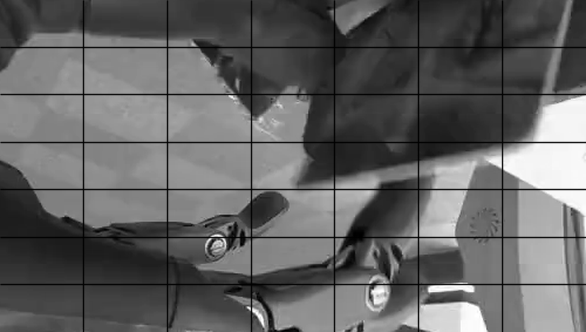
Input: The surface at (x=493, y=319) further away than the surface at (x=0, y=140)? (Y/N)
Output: N.
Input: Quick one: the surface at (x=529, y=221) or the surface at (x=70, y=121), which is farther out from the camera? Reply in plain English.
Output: Between the surface at (x=529, y=221) and the surface at (x=70, y=121), the one that lies farther from the camera is the surface at (x=70, y=121).
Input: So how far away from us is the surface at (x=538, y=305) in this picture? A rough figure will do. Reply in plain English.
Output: Along the camera's viewing axis, the surface at (x=538, y=305) is 1105mm out.
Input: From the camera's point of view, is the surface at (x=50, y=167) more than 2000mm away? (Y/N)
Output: Y.
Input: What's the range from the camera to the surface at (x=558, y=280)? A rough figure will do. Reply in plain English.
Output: The surface at (x=558, y=280) is at a depth of 1185mm.
